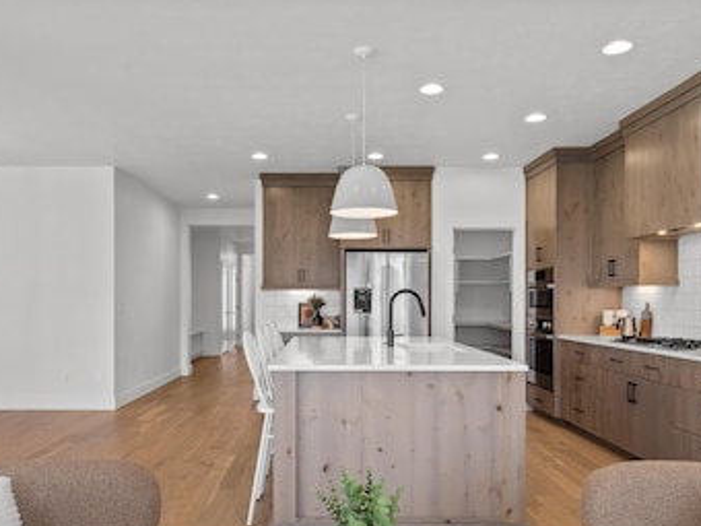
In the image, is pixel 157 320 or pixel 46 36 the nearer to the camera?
pixel 46 36

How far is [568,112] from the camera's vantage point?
4.69 meters

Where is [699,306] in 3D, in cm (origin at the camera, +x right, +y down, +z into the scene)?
(274, 35, 471)

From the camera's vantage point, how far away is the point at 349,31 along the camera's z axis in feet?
10.7

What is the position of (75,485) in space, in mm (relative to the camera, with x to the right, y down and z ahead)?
(-719, 583, 1482)

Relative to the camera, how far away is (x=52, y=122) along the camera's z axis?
4.81 meters

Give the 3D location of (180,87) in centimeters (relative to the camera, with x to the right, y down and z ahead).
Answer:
(-116, -118, 405)

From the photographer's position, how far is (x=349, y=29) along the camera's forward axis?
322cm

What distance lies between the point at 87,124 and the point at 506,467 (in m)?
4.16

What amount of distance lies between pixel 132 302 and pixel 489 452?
16.8ft

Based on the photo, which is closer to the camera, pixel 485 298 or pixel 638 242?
pixel 638 242

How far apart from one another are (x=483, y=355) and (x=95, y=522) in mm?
2422

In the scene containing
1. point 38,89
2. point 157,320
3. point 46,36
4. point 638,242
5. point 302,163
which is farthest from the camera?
point 157,320

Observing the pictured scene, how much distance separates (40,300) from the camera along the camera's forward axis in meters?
6.17

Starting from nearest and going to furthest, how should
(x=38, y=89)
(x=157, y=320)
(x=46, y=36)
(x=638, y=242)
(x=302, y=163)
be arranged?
(x=46, y=36)
(x=38, y=89)
(x=638, y=242)
(x=302, y=163)
(x=157, y=320)

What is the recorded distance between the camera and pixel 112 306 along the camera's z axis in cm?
618

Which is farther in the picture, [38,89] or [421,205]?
[421,205]

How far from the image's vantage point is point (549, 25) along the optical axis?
3212mm

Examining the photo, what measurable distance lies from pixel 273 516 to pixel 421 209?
4169 millimetres

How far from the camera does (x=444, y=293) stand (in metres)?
6.46

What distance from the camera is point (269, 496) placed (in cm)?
353

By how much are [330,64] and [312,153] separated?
2.12 metres

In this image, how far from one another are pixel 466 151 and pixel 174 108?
2.81 metres
